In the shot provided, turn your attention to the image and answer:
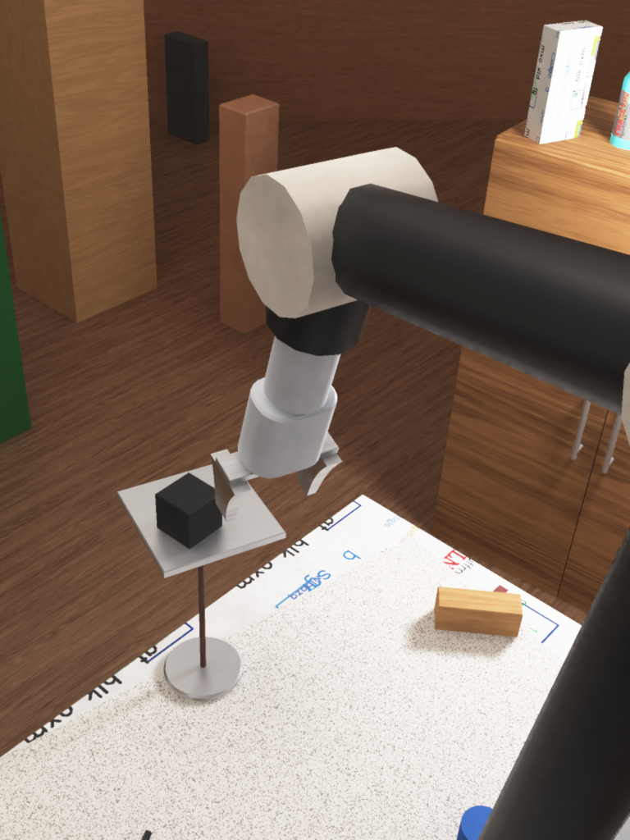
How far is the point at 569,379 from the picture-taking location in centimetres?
41.0

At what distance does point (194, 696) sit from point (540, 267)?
0.752 metres

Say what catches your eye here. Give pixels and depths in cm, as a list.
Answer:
- block (477,611): 112.4 cm

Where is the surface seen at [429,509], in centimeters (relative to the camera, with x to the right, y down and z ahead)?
(25.4, 20.0, 223.6)

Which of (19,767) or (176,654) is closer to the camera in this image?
(19,767)

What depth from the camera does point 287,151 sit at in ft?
12.806

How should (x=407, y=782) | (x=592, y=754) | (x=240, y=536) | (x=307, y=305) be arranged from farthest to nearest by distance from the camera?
(x=407, y=782)
(x=240, y=536)
(x=307, y=305)
(x=592, y=754)

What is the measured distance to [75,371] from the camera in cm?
260.7

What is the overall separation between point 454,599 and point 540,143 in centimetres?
85.5

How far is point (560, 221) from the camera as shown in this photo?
164.9 cm

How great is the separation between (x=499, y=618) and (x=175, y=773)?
393 mm

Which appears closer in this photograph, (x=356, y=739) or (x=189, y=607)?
(x=356, y=739)

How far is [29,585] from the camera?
199.2 centimetres

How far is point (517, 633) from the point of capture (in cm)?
114.0

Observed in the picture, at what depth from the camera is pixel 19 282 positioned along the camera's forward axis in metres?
2.916

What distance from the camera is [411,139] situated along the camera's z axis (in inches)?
160.22

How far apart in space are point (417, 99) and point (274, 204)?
152.82 inches

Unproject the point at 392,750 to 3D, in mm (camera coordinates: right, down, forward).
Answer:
(78, 333, 1014)
